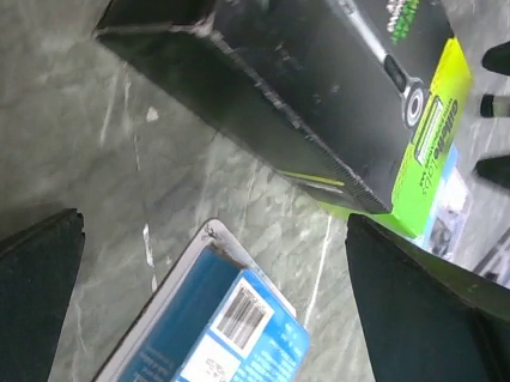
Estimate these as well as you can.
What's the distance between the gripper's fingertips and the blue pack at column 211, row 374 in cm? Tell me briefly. About 8.0 cm.
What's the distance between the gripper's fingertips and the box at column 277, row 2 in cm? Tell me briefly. About 6.9 cm.
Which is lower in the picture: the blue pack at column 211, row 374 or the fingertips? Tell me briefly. In the picture, the blue pack at column 211, row 374 appears lower than the fingertips.
